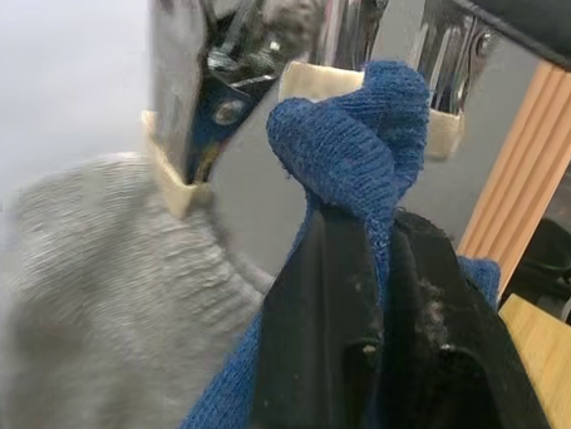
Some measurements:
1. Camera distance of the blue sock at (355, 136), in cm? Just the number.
8.2
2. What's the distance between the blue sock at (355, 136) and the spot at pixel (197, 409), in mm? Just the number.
52
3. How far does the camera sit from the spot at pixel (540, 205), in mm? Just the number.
361
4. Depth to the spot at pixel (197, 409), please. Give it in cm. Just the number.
8.2
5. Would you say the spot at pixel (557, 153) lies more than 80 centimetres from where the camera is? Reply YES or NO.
NO
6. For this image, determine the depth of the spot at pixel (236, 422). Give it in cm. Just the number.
7.7
